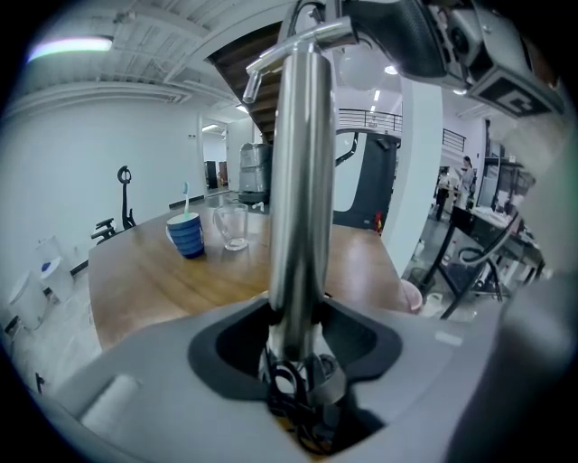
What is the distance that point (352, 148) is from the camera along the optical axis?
3.340 ft

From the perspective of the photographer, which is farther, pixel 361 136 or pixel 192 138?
pixel 192 138

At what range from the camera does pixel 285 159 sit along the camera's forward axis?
6.9cm

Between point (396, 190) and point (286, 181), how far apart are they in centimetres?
110.3

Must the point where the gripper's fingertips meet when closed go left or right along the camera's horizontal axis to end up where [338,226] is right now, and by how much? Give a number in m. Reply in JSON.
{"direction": "right", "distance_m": 0.160}

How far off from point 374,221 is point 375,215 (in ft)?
0.177

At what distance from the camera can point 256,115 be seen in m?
1.922

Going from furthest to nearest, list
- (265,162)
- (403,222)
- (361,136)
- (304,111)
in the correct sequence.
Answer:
(265,162) > (361,136) > (403,222) > (304,111)

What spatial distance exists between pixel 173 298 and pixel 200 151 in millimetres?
3321

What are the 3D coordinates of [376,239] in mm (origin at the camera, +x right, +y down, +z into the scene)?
(261, 23, 375)

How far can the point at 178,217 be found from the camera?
10.40 inches

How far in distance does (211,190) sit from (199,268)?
150.04 inches

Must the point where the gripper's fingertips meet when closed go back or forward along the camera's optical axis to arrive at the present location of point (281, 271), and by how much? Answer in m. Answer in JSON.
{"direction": "back", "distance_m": 0.027}

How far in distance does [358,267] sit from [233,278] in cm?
24.8

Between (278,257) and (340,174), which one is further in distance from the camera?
(340,174)

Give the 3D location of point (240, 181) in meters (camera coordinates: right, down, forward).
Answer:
(-0.833, -0.843, 2.122)

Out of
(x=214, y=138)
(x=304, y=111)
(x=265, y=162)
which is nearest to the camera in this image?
(x=304, y=111)

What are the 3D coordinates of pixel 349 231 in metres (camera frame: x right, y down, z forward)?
(0.196, -0.002, 0.428)

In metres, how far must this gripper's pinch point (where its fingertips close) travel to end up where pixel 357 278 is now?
0.173

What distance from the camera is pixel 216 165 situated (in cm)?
333.6

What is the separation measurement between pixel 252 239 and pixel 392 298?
0.346 meters

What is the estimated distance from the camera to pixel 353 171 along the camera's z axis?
1.087 m

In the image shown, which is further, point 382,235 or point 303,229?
point 382,235

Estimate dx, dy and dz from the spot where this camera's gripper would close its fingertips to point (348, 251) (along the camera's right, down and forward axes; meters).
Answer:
(0.133, -0.004, 0.207)

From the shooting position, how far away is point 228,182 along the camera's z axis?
319.8cm

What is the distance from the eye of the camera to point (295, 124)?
0.063m

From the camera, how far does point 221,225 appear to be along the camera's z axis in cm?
32.1
